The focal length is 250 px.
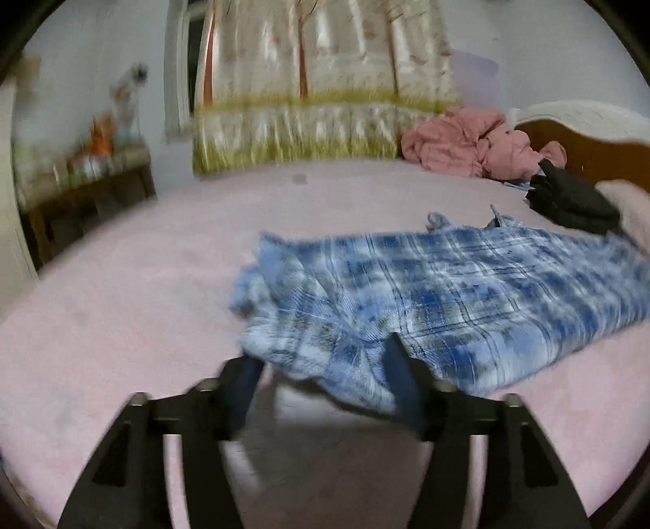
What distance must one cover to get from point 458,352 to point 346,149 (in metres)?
1.272

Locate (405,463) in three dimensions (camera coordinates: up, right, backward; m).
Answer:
(-0.085, 0.036, -0.083)

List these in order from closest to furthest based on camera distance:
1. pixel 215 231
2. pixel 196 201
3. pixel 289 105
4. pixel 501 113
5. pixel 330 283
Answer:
pixel 330 283 < pixel 215 231 < pixel 196 201 < pixel 501 113 < pixel 289 105

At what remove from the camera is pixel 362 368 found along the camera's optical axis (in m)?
0.110

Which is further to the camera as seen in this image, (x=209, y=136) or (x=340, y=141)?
(x=340, y=141)

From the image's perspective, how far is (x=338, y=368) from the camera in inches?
4.20

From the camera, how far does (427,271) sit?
0.176m

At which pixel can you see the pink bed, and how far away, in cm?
[121,305], 19.6 cm

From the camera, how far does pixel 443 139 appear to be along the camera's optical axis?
94.0 centimetres

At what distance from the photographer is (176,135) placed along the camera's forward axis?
111.9 cm

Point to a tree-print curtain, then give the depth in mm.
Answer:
(317, 89), 1024 mm

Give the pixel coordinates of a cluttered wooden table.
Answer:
(81,183)

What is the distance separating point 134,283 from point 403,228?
0.359 meters

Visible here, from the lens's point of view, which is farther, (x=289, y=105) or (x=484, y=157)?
(x=289, y=105)

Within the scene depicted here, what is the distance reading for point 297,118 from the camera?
3.604 feet

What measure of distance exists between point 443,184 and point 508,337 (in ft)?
2.213

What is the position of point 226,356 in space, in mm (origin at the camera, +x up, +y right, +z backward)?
(-55, -64, -148)

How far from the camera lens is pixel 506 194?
603mm

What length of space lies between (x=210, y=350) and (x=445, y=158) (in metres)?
1.133

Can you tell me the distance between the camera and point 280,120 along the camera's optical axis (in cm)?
109.1
